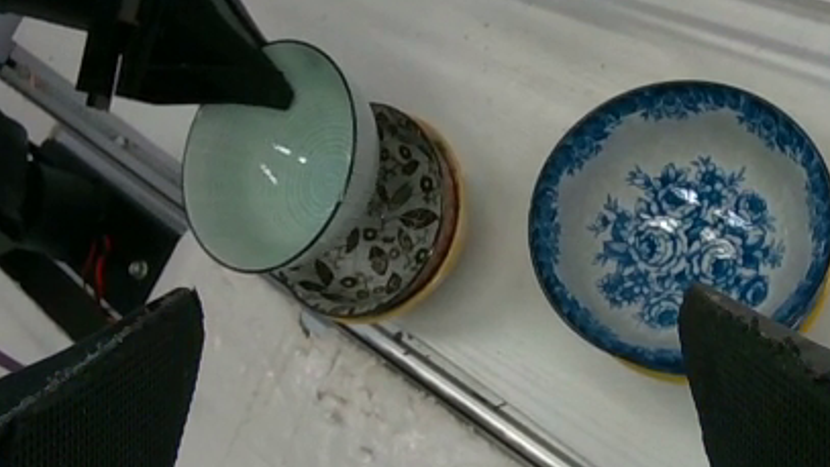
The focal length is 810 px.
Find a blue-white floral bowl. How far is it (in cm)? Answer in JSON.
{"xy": [684, 215], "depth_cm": 35.0}
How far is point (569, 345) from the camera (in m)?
0.421
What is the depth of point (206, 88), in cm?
38.2
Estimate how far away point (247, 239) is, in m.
0.406
